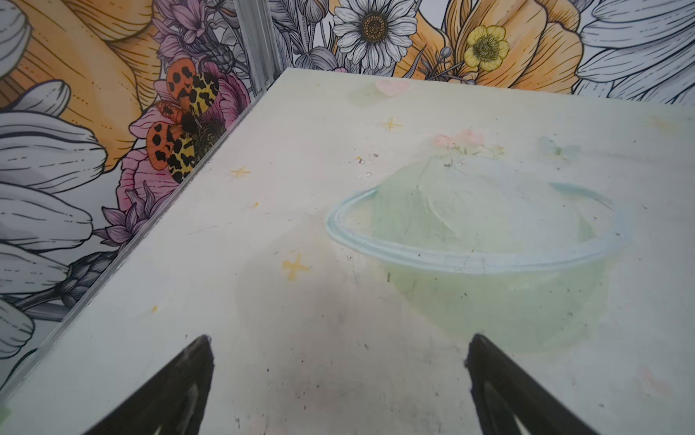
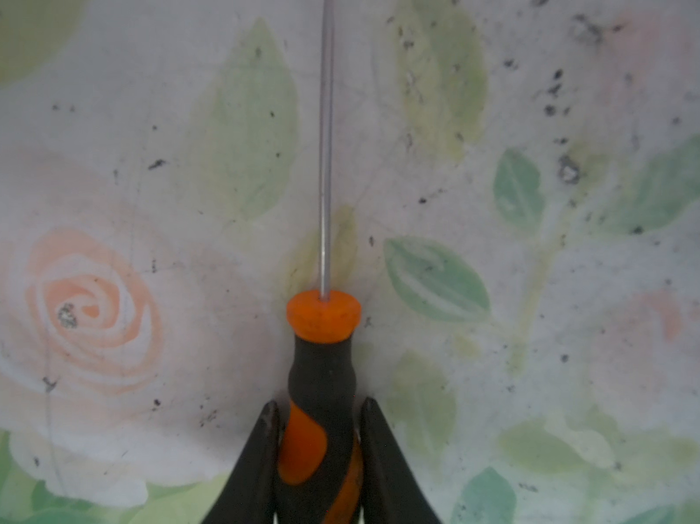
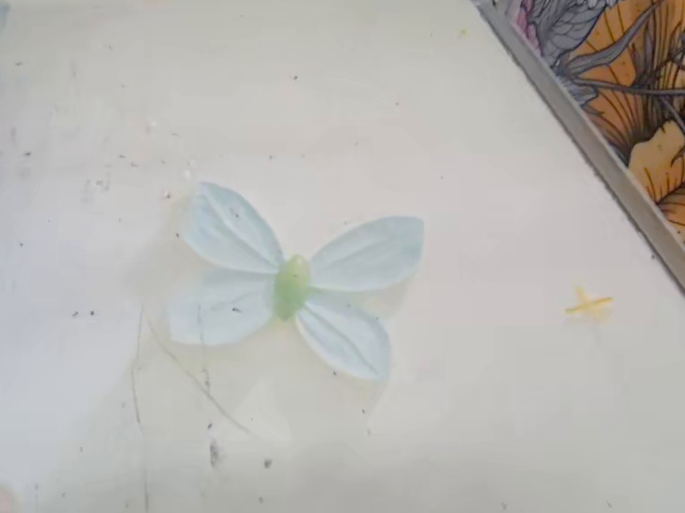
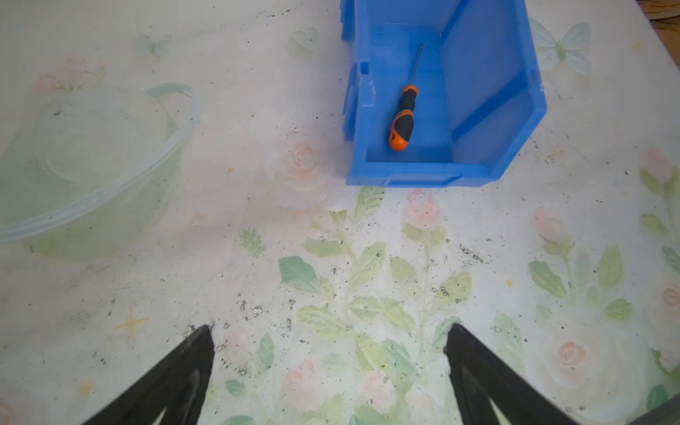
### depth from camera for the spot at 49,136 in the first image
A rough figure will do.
204 mm

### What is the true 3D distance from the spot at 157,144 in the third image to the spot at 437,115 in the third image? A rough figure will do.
143 mm

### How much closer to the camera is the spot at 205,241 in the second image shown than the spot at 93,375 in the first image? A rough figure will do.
102 mm

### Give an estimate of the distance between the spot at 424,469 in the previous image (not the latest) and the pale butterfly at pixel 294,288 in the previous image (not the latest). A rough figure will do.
81 mm

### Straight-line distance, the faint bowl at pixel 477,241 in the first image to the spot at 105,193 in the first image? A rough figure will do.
359 mm

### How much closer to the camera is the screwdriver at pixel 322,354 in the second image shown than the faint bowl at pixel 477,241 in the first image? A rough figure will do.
159 mm

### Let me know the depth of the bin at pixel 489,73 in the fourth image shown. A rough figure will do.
249 mm

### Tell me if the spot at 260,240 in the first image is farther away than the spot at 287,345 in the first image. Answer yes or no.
yes

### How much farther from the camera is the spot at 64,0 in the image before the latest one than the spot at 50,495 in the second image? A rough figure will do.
252 mm

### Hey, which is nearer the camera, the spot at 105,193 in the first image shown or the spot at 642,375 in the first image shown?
the spot at 642,375 in the first image shown

